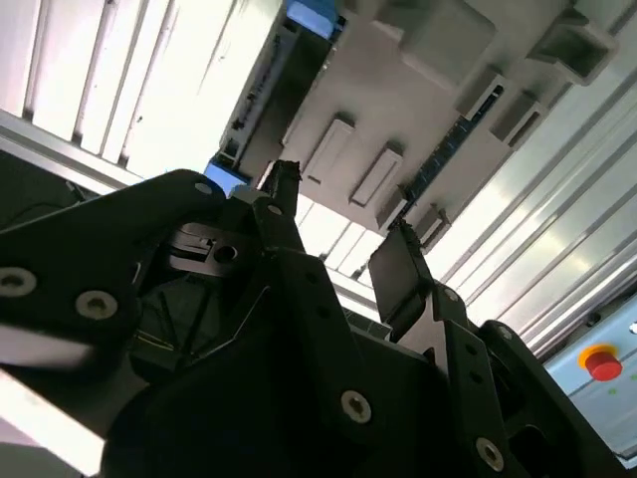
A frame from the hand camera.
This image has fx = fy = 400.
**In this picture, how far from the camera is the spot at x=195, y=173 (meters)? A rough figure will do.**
I'd say 0.11 meters.

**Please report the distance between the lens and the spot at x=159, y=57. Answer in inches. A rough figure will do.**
I'd estimate 12 inches.

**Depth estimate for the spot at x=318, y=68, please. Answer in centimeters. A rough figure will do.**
Somewhere near 15 centimeters.

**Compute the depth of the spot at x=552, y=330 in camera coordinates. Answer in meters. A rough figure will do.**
Its depth is about 0.42 meters.

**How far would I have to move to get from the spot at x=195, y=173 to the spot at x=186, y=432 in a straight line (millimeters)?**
About 69 millimeters, straight-line.

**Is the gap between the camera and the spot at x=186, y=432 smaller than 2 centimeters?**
nope

